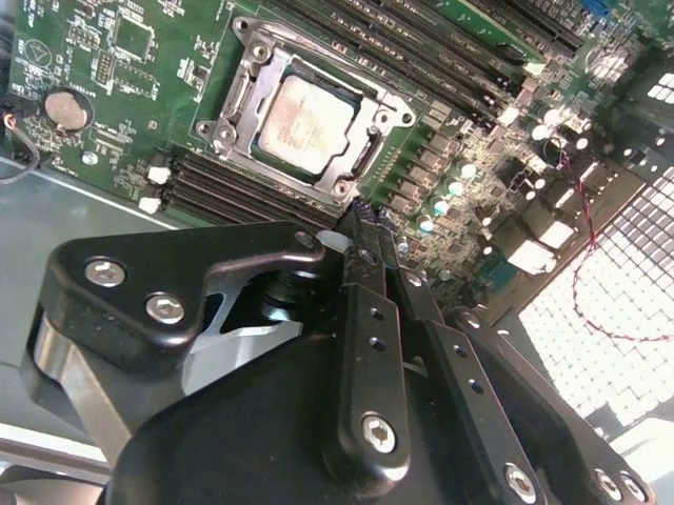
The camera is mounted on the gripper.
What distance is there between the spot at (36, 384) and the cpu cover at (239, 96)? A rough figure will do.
~17 cm.
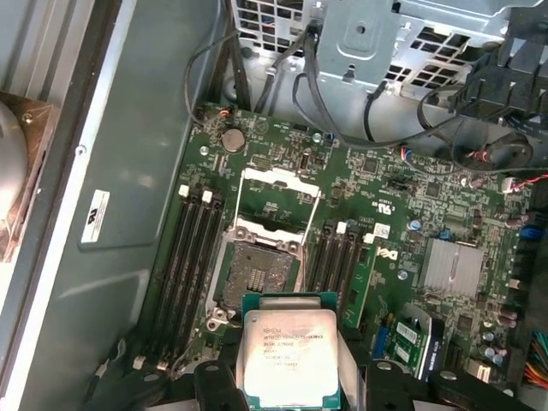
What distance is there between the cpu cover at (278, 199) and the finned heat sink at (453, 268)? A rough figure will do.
~16 cm.
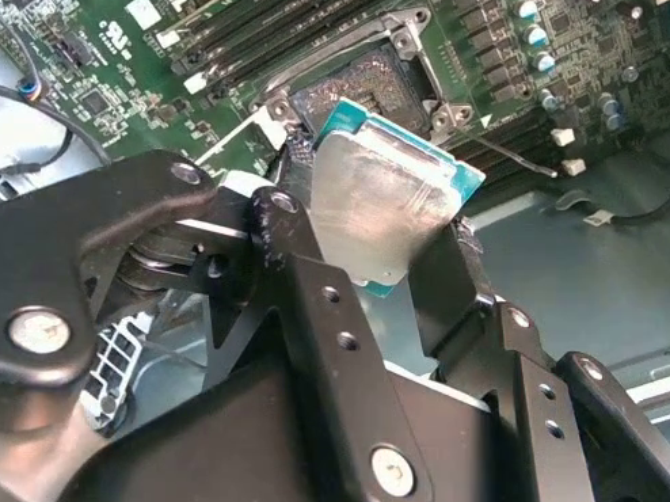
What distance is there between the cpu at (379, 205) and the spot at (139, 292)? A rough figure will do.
~7 cm.
